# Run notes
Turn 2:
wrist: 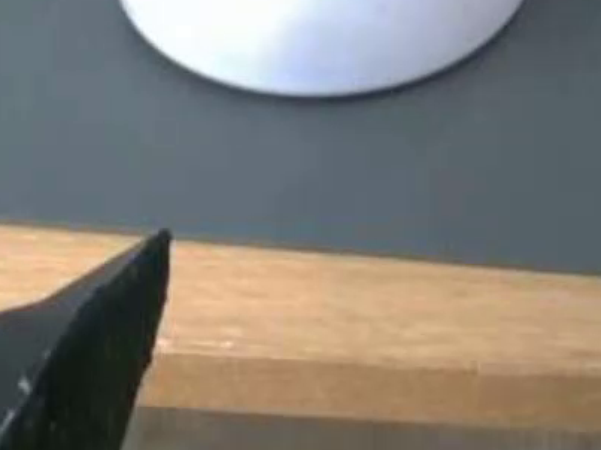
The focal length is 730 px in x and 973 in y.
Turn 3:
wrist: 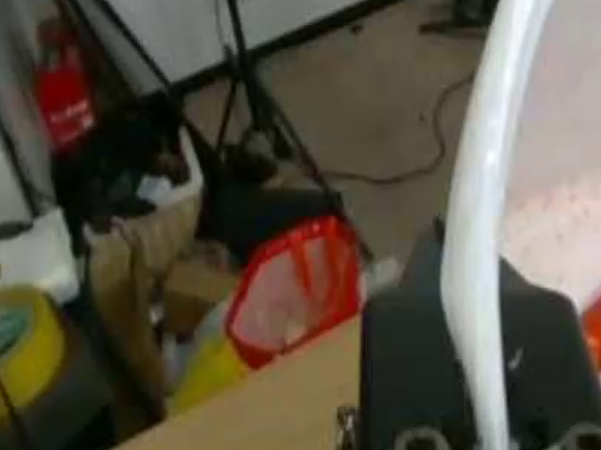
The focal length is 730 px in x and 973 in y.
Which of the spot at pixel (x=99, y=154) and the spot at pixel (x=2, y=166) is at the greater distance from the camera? spot at pixel (x=99, y=154)
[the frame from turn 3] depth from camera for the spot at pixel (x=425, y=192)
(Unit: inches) 83.6
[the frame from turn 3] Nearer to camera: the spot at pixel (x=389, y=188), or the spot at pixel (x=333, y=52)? spot at pixel (x=389, y=188)
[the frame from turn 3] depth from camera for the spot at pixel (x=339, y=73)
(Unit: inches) 106.2
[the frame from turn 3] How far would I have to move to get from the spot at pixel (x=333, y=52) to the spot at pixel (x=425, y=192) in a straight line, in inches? 33.3
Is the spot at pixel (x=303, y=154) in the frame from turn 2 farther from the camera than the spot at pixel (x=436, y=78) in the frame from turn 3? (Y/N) N
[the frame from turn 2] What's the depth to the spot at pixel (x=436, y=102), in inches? 11.2
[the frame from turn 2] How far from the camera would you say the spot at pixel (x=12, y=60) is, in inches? 12.5
